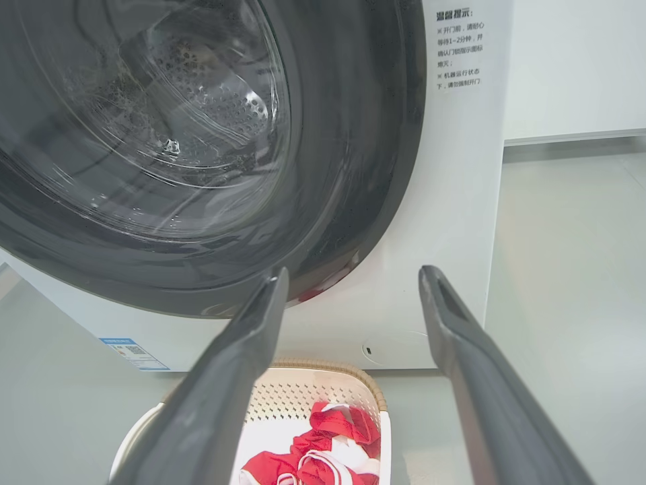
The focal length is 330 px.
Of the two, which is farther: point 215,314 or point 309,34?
point 215,314

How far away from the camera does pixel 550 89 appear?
0.75 m

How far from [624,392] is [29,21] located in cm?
79.6

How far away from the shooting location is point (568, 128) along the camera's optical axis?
0.79 metres

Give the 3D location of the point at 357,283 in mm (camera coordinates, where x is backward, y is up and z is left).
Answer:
(-378, -47, -41)

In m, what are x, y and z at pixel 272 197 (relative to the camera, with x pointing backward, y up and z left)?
(-0.327, 0.043, 0.047)

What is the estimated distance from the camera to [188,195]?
1.241 feet

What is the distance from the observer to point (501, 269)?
2.106ft

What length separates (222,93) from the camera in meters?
0.33

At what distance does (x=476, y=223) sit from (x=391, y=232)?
82 millimetres

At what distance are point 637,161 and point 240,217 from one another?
3.400ft

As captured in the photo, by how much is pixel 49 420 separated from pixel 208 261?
0.57 meters

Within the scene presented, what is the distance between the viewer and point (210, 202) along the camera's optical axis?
14.47 inches

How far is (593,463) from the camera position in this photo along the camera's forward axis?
353 millimetres

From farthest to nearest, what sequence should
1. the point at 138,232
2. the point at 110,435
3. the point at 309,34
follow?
the point at 110,435 → the point at 138,232 → the point at 309,34

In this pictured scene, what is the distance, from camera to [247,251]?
0.36 metres

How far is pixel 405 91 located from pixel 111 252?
1.174 feet

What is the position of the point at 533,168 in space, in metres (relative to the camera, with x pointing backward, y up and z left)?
(-0.884, 0.212, -0.596)

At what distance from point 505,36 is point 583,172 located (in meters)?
0.83

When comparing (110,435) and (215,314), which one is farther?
(110,435)

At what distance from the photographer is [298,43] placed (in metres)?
0.25

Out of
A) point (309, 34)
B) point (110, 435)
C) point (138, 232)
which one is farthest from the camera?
point (110, 435)

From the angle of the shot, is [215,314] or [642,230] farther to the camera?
[642,230]
